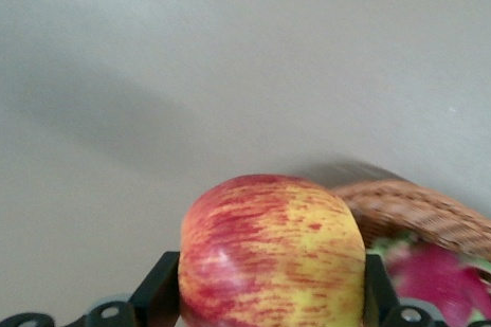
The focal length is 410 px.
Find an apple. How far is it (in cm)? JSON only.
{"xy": [271, 259], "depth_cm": 12.2}
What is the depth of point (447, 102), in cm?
42.3
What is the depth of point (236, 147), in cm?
41.5
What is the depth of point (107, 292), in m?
0.42
